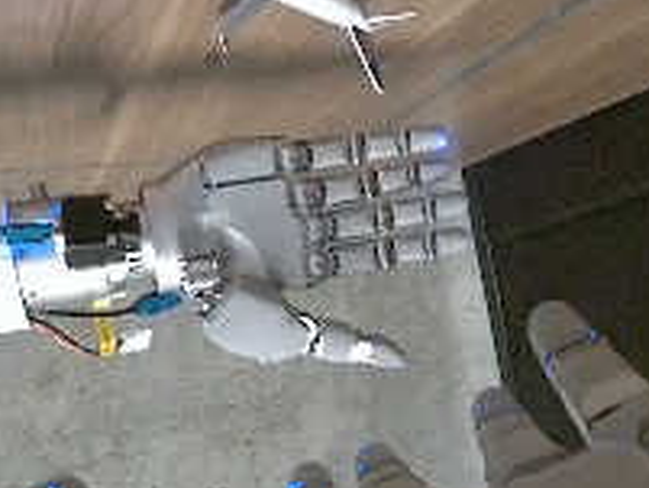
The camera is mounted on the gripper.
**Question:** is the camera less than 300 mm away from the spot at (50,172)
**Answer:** No.

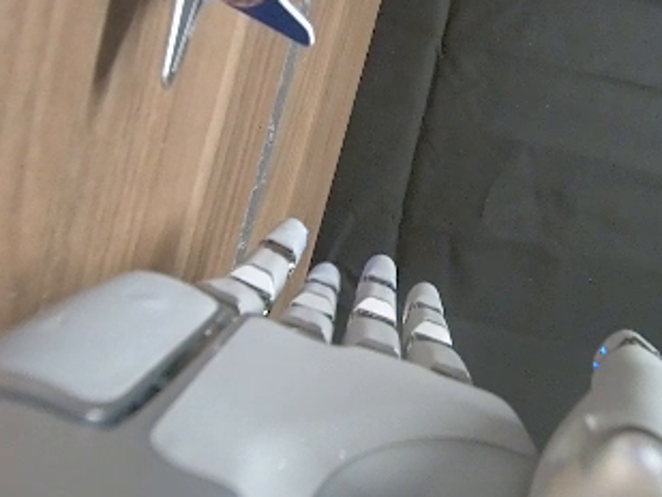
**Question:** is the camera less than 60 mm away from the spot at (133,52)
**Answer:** No.

